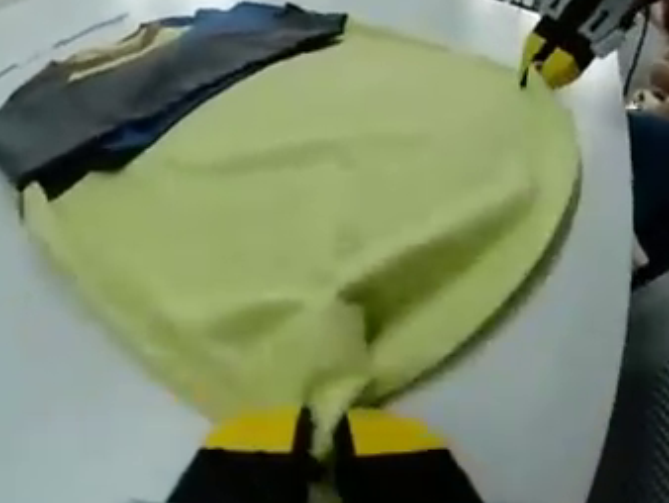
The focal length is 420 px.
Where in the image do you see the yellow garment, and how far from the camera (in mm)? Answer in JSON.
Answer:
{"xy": [321, 195], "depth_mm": 191}

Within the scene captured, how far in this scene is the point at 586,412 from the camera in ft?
0.416

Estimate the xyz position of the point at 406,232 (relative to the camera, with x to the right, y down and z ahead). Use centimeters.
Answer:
(3.0, -0.8, 17.4)

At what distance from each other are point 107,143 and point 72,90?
11.7 cm

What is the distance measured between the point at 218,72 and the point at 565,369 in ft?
0.926

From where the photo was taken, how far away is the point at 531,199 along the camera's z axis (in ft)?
0.644

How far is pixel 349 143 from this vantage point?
21.8 centimetres

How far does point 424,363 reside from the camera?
13.8cm

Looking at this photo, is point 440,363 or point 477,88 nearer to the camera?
point 440,363

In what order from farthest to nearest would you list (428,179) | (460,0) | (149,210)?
(460,0) > (428,179) > (149,210)

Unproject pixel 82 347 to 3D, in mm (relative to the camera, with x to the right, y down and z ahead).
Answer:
(-94, 37, 133)

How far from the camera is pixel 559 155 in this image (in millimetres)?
229

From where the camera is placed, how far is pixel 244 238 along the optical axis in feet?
0.558

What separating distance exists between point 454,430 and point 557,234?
0.389 feet

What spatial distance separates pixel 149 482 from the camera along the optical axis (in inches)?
4.12

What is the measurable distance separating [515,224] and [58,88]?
1.141 ft

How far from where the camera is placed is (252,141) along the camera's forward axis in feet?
0.713

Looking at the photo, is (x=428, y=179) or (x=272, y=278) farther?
(x=428, y=179)
